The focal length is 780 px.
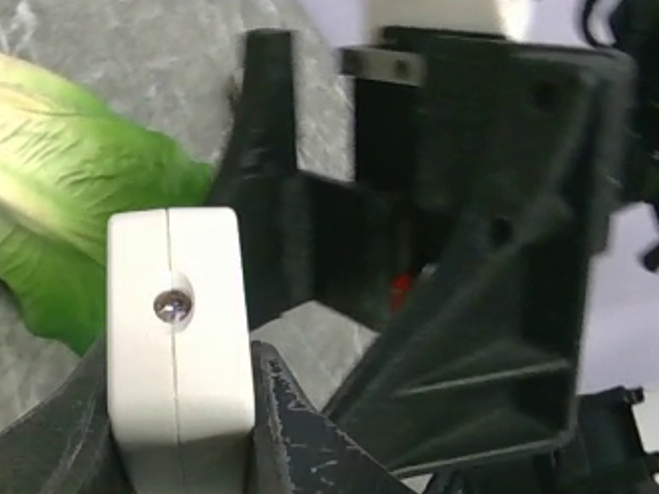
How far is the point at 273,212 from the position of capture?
26.8 cm

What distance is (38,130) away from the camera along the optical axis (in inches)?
13.44

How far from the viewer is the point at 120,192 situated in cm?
36.5

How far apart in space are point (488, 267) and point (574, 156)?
3.2cm

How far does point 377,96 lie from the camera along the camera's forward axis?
261mm

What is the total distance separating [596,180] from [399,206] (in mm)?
78

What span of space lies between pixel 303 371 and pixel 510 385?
1.112 feet

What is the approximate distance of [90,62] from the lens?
0.522 metres

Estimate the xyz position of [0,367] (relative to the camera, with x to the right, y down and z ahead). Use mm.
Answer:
(-162, 60, 368)

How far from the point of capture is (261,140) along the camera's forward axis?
0.259 m

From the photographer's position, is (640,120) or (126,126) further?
(126,126)

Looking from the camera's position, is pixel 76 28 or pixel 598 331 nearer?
pixel 76 28

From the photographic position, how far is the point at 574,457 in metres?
0.543

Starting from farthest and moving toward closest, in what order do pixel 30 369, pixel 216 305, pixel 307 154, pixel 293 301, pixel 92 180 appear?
pixel 307 154
pixel 30 369
pixel 92 180
pixel 293 301
pixel 216 305

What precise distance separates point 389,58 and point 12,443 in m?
0.181

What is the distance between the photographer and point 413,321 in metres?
0.189

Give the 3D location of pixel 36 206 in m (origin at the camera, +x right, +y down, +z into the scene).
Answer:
(-0.132, -0.019, 0.338)

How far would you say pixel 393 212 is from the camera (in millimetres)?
253

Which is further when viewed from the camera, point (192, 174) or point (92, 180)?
point (192, 174)

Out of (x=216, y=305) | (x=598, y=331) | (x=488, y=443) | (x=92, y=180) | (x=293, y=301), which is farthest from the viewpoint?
(x=598, y=331)

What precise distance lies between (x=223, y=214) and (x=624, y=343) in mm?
807

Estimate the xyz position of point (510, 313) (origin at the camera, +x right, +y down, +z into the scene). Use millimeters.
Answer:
(46, 17, 206)

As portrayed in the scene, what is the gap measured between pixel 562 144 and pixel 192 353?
11.2 cm
